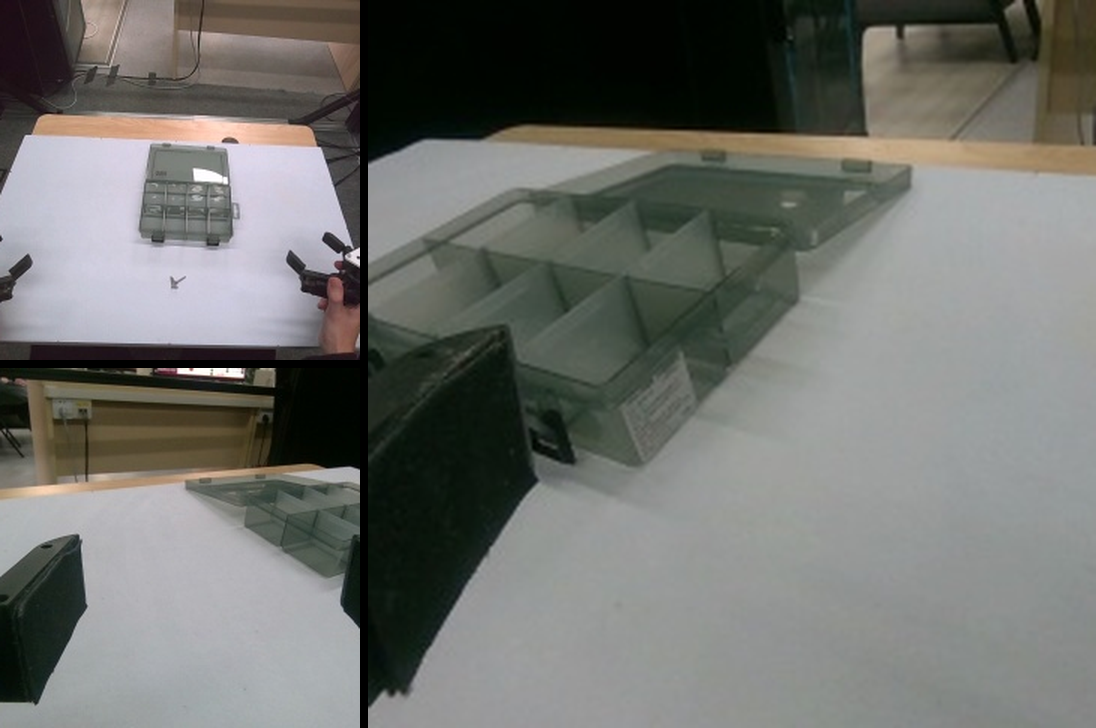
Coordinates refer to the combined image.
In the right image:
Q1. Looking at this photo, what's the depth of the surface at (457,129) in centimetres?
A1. 106.0

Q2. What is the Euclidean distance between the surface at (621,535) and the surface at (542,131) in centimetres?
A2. 64.3

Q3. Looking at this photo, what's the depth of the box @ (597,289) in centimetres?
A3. 28.0

